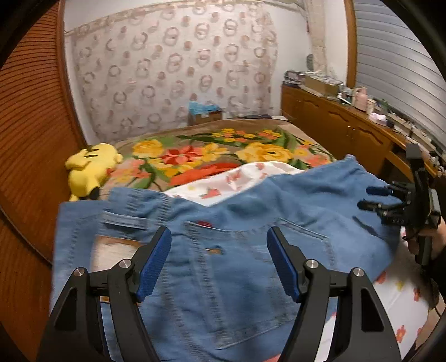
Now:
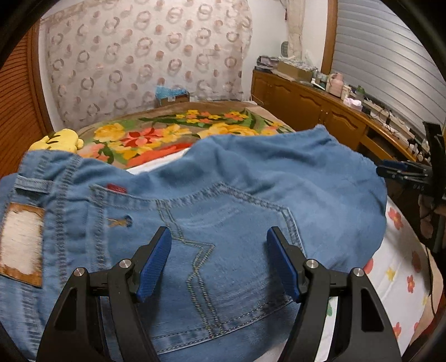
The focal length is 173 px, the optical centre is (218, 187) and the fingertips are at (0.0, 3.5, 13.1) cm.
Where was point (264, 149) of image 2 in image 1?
[309, 186]
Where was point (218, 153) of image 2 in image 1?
[279, 194]
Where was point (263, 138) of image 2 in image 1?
[307, 175]
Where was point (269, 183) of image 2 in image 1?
[315, 218]
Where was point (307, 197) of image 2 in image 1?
[341, 228]
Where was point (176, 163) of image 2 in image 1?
[241, 198]
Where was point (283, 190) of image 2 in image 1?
[324, 223]
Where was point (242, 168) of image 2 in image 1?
[296, 206]
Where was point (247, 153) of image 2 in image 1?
[296, 190]
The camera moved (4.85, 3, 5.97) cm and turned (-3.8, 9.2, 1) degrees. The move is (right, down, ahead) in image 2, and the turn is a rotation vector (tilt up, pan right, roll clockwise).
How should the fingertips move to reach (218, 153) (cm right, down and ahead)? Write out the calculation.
In image 1: (279, 194)
Lens distortion: too large to triangulate
Estimated depth ≈ 19.5 cm
Right of the camera = (x - centre x) × depth / focal length = (218 - 218) × 19.5 / 173 = 0.0 cm
Down from the camera = (y - centre y) × depth / focal length = (153 - 187) × 19.5 / 173 = -3.8 cm
From the fingertips = (right, down, depth) - fingertips = (0.0, -3.8, 19.5) - (0.0, 3.5, 13.1) = (0.0, -7.3, 6.4) cm
Between the fingers? no
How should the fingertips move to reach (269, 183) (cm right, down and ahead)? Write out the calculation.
In image 1: (315, 218)
Lens distortion: too large to triangulate
Estimated depth ≈ 17.6 cm
Right of the camera = (x - centre x) × depth / focal length = (269 - 218) × 17.6 / 173 = 5.2 cm
Down from the camera = (y - centre y) × depth / focal length = (183 - 187) × 17.6 / 173 = -0.4 cm
From the fingertips = (right, down, depth) - fingertips = (5.2, -0.4, 17.6) - (0.0, 3.5, 13.1) = (5.2, -3.9, 4.5) cm
Between the fingers? no
